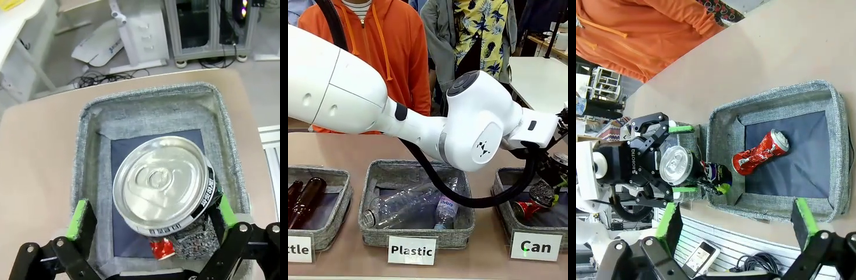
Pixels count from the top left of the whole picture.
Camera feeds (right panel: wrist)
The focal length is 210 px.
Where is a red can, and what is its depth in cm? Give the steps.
Location: (758, 154)
Edge pixels: (735, 170), (785, 137)
Apparent size = sqrt((785 - 735)**2 + (170 - 137)**2) = 60 px
Physical size ~ 12.7 cm
Depth = focal length * physical size / apparent size = 210 * 12.7 / 60 = 44.5 cm
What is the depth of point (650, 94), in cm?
96.6
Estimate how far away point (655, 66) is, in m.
0.867
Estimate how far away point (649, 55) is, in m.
0.796
